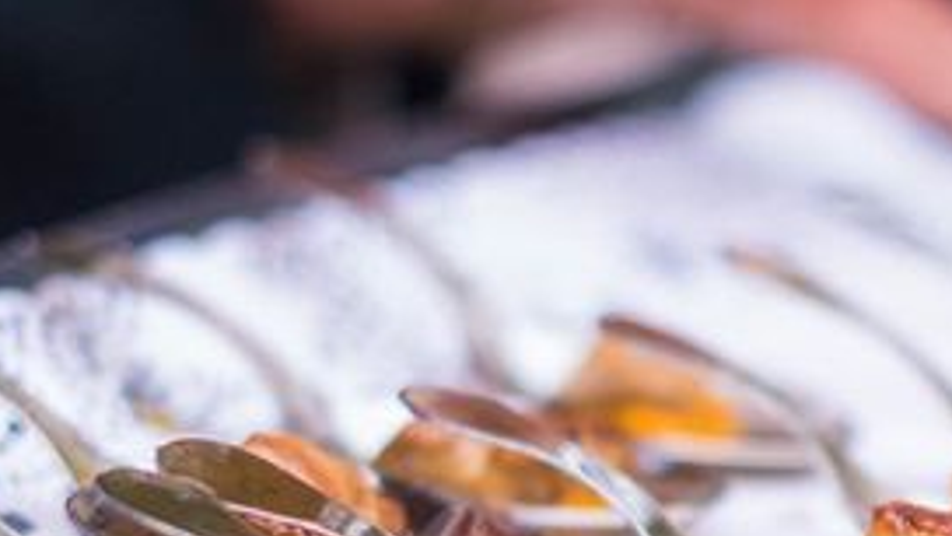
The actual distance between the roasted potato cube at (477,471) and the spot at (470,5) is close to 11.7 inches.
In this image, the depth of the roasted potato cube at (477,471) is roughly 24.8 inches.
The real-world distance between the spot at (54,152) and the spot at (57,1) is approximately 1.1 inches.
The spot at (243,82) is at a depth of 34.5 inches.
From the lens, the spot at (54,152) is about 33.9 inches away.
